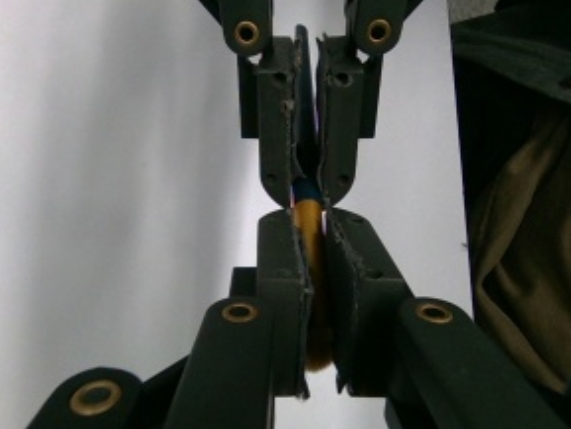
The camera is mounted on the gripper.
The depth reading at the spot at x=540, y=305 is 277 millimetres.
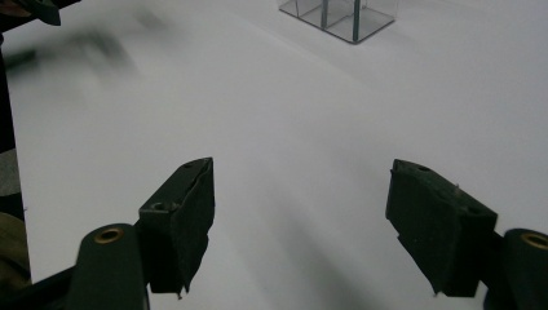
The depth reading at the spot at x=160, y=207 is 70 millimetres.
